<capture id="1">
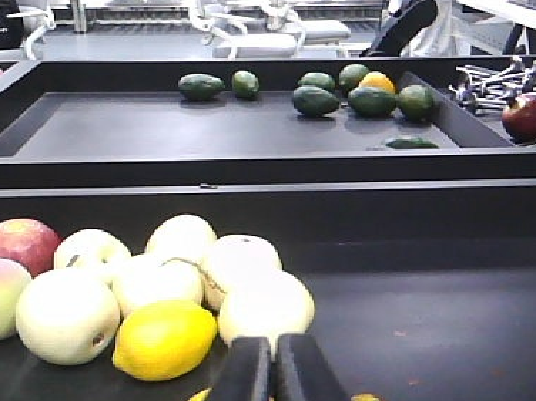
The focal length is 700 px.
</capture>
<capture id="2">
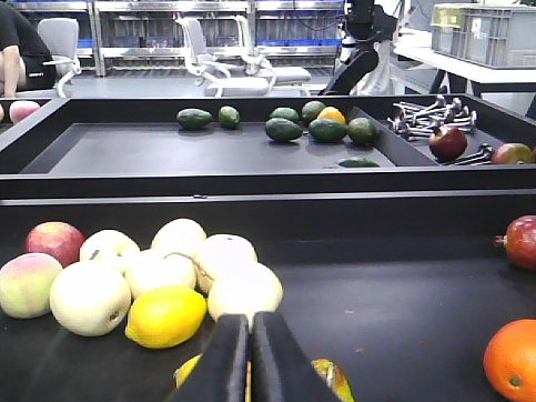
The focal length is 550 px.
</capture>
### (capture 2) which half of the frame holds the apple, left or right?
left

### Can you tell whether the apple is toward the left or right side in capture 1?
left

